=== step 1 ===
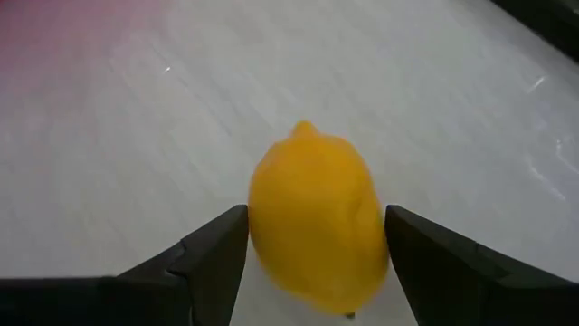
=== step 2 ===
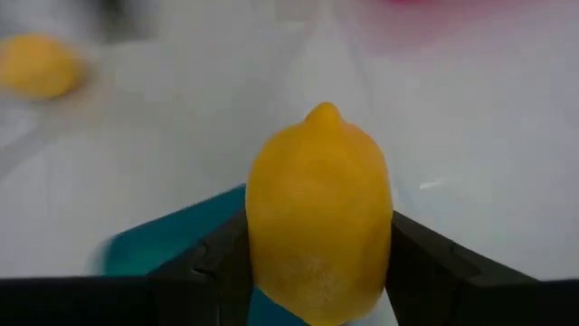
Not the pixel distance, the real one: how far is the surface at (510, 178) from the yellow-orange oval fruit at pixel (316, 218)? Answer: 19.5 cm
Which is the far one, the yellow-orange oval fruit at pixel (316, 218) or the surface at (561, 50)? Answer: the surface at (561, 50)
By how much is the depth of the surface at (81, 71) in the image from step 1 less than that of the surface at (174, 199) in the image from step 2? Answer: 8.2 cm
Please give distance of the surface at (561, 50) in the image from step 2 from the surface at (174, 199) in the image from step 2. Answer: 31.7 cm
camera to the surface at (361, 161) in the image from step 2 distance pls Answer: 8.3 cm
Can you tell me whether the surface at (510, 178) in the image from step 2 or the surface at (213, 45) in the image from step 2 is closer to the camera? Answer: the surface at (510, 178) in the image from step 2
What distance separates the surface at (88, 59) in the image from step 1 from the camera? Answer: 16.0 cm
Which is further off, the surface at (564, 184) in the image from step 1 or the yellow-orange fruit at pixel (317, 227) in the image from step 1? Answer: the surface at (564, 184) in the image from step 1
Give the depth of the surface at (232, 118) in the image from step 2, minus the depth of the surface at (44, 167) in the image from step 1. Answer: 10.1 cm
